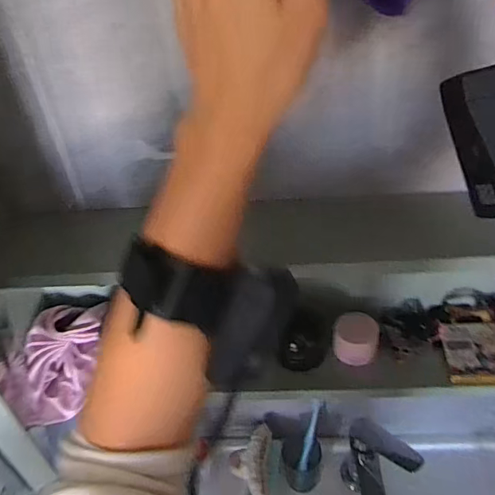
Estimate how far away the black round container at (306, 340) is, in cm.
56.9
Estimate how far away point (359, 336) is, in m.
0.57
